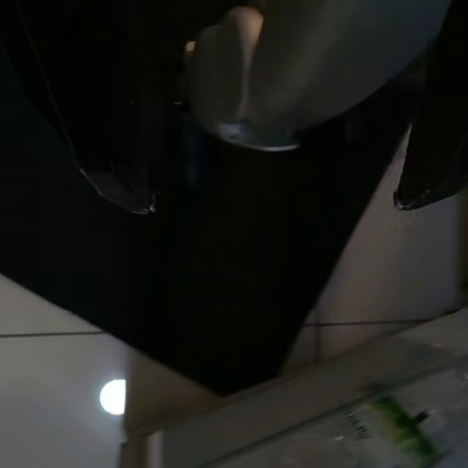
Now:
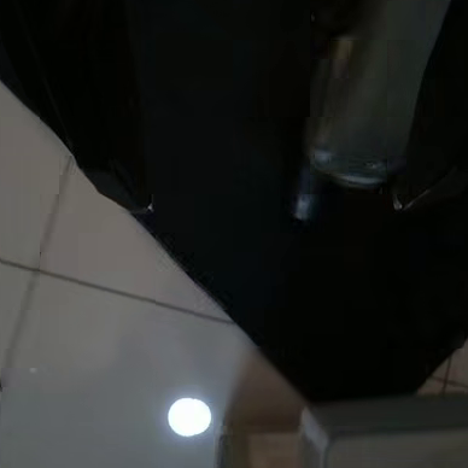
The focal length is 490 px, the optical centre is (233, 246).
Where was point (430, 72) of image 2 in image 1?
on the gripper
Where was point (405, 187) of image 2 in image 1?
on the gripper
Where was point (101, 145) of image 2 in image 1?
on the gripper
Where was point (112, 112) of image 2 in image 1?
on the gripper
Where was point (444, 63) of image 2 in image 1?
on the gripper
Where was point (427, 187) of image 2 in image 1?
on the gripper
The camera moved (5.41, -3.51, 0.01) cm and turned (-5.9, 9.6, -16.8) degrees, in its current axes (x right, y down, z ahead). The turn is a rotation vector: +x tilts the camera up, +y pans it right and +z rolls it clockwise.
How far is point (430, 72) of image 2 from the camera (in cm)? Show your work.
Match in image 1: it moves with the camera, so can't triangulate
Estimated depth ≈ 8.6 cm
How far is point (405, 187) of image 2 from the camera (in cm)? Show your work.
Match in image 1: it moves with the camera, so can't triangulate
Estimated depth ≈ 10.3 cm
